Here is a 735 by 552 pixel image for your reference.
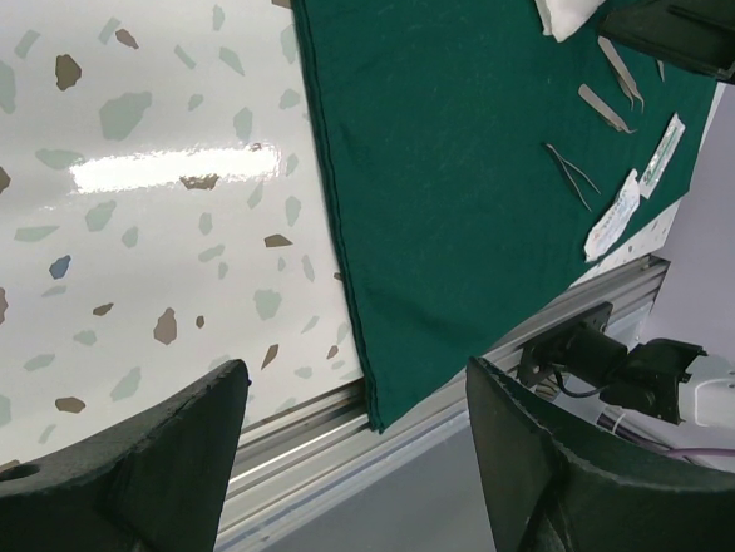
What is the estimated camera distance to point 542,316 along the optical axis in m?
0.542

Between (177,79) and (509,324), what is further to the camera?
(509,324)

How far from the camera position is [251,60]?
0.225m

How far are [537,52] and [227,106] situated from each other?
238mm

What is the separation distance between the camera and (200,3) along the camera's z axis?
0.202 metres

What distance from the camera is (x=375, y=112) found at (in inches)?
10.90

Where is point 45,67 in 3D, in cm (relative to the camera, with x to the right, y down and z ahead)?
(-11.6, -7.6, 18.0)

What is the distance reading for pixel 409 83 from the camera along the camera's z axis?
11.18 inches

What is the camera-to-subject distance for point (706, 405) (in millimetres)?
458

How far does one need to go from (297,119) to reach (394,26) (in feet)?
0.242

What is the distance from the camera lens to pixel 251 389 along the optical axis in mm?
308

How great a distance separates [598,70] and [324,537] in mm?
471

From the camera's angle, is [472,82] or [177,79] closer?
[177,79]

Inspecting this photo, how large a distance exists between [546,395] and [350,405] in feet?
1.088

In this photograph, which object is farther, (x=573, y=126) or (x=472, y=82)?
(x=573, y=126)

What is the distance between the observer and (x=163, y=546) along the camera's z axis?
0.089 metres

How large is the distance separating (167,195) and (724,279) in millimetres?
793

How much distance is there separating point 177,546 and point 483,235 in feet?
1.116

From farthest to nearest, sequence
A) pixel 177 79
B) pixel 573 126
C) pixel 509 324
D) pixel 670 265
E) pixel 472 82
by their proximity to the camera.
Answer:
pixel 670 265, pixel 509 324, pixel 573 126, pixel 472 82, pixel 177 79

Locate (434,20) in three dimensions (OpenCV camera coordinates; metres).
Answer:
(0.038, -0.146, 0.278)

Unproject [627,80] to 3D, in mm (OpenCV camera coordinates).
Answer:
(241, -180, 441)

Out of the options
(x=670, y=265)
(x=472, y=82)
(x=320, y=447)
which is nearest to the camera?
(x=472, y=82)

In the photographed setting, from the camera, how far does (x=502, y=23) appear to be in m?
0.314
